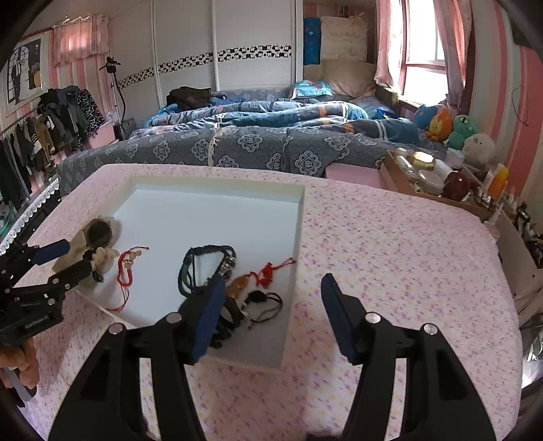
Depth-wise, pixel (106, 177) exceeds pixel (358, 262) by 17.7 centimeters.
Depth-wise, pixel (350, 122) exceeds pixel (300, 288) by 54.3 centimeters.
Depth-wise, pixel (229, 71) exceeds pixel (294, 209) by 173.2 centimeters.
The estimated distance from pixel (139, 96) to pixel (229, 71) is 153.6 centimeters.
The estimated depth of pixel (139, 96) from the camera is 226.9 centimeters.
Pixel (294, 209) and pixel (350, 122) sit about 66.9 centimeters from each other.
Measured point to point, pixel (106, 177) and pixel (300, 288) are 54.0 centimeters apart.
